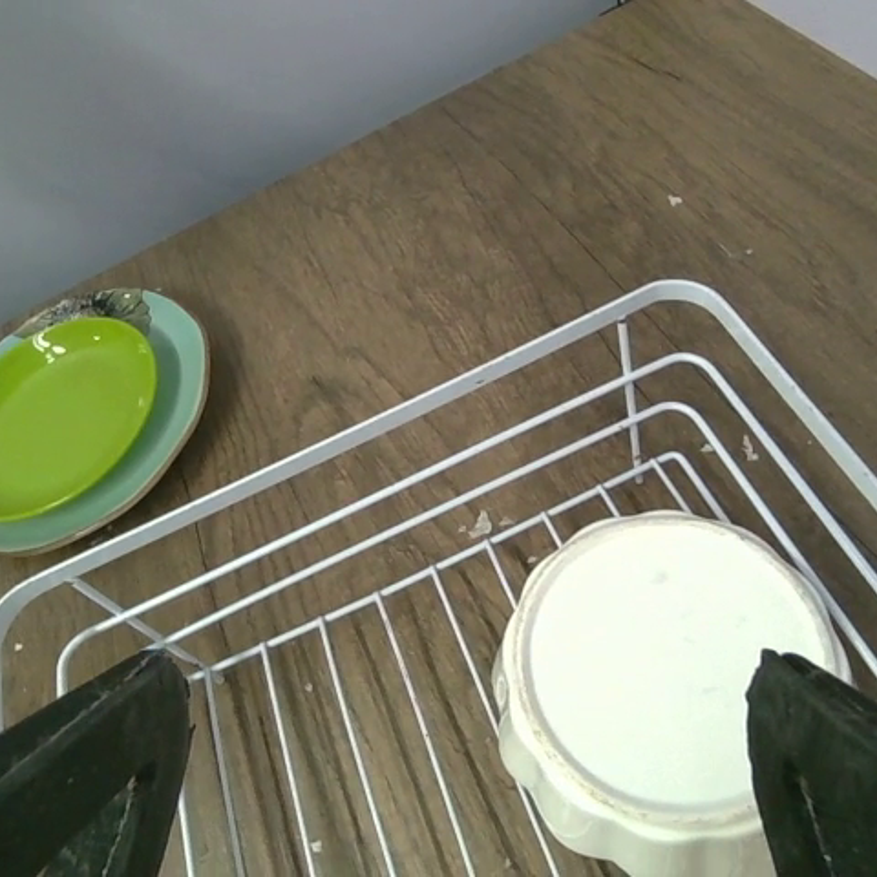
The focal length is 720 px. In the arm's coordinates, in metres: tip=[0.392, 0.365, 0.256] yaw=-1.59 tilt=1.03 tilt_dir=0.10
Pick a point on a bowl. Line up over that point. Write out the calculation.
Bowl: pixel (671, 676)
Going straight down, the gripper lands at: (568, 822)
Offset right in the image ~ 0.040 m
Offset up in the image ~ 0.044 m
Image right, in the arm's axes = (cos(yaw), sin(yaw)) = (cos(-1.59), sin(-1.59)) = (-0.019, -1.000)
Image up, in the arm's axes = (-sin(yaw), cos(yaw)) = (1.000, -0.019)
Move = offset right * image right + offset up * image up = 0.040 * (-0.019, -1.000) + 0.044 * (1.000, -0.019) = (0.043, -0.041) m
New position = tip + move = (0.392, 0.365) + (0.043, -0.041) = (0.435, 0.324) m
Distance to move = sqrt(0.043**2 + (-0.041)**2) = 0.059 m
Lined up before the move (within 0.02 m)? 0.059 >= 0.02, so no
